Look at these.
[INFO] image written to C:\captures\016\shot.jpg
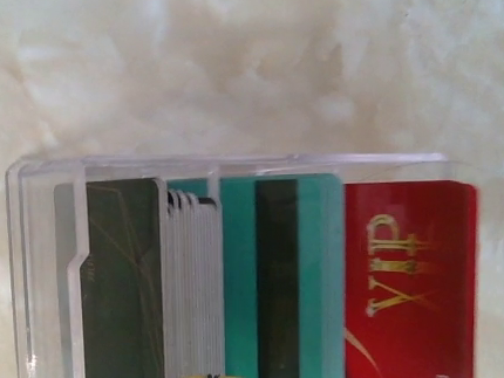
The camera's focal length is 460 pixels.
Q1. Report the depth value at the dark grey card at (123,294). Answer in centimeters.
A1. 10.9 cm

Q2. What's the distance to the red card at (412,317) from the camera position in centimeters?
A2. 13.0 cm

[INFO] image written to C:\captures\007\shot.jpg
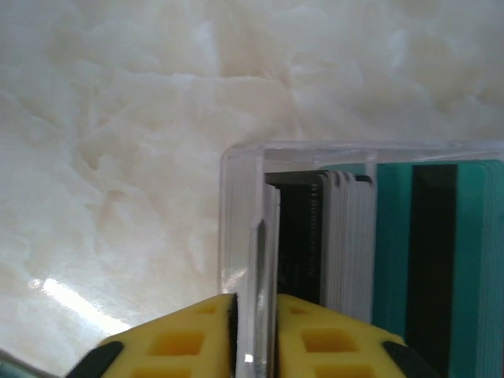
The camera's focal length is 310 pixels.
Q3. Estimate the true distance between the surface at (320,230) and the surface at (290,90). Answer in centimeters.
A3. 7.1 cm

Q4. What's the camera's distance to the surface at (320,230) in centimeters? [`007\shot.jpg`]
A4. 10.1 cm

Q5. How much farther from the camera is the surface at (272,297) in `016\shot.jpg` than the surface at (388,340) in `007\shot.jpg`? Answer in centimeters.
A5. 6.0 cm

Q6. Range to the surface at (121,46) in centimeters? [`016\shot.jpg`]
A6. 15.9 cm

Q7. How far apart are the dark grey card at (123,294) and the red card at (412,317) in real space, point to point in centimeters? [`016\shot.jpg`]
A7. 8.0 cm

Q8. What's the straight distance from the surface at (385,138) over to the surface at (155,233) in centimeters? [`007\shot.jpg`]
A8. 11.4 cm

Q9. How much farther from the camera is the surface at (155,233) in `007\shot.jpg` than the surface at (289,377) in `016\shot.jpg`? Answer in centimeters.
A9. 2.3 cm

